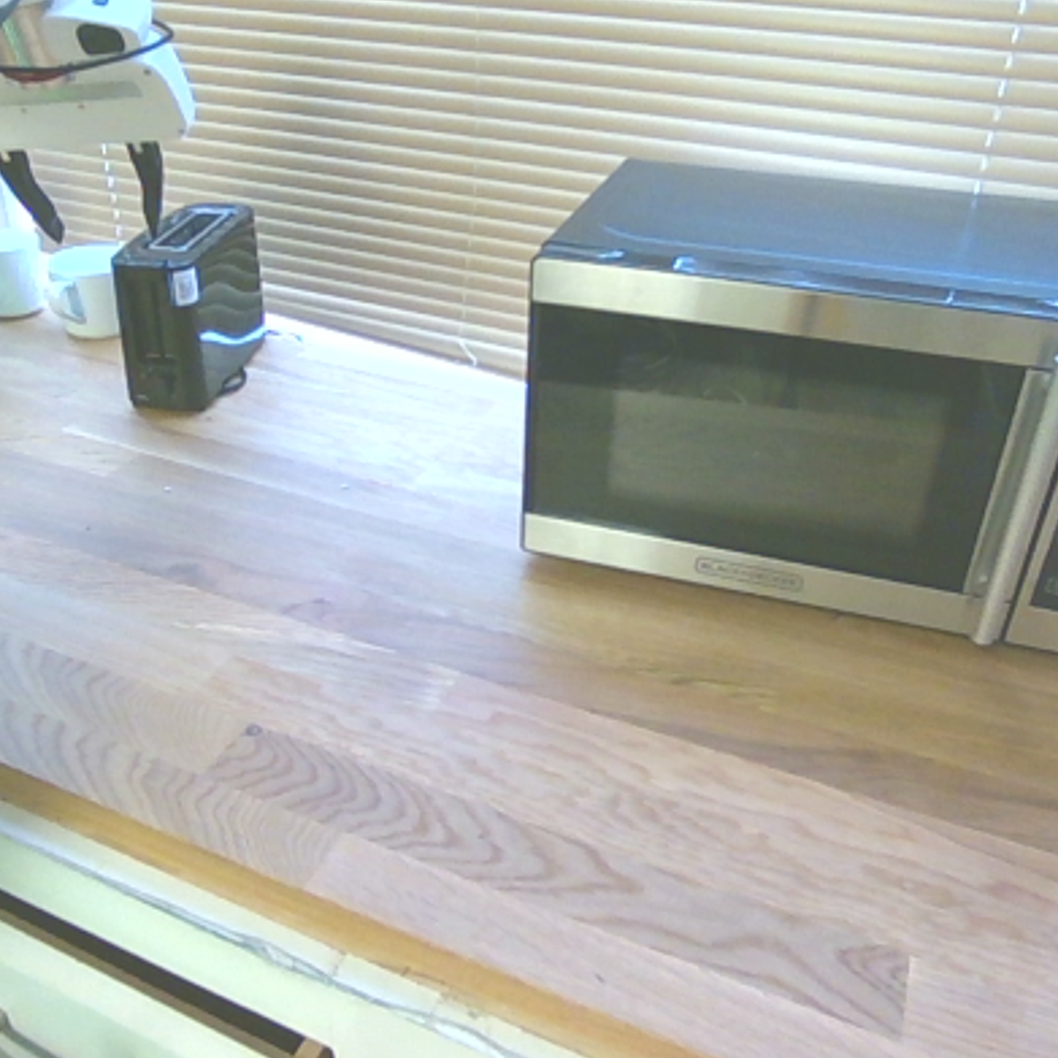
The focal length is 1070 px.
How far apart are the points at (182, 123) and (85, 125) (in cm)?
7.5
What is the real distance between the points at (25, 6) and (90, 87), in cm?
8.2
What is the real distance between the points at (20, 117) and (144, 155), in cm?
9.4
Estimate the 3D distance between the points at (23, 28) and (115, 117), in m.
0.10
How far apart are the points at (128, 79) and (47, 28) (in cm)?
7.1
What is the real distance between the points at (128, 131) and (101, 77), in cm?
4.6
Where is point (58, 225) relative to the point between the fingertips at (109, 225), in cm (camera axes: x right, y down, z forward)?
-3.9, 0.3, -1.4
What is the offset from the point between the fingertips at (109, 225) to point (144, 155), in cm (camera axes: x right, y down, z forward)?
5.1, -4.1, -6.6
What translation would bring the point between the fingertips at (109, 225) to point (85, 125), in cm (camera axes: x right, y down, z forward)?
1.4, -5.4, -9.7
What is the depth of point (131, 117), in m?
0.82
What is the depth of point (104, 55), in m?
0.78
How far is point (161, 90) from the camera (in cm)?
80.6
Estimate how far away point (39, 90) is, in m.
0.81
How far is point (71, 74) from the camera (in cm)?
79.7
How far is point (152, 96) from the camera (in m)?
0.81
